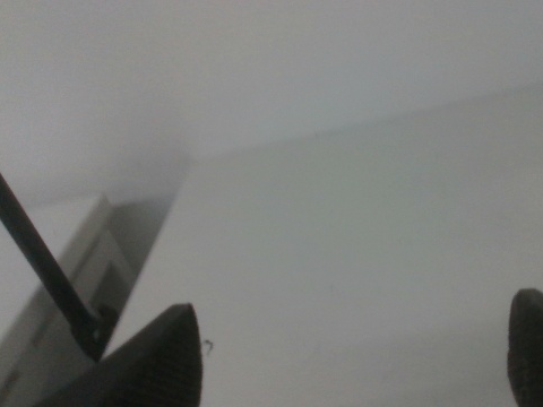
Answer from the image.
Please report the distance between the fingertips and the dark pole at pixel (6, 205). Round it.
around 37 cm
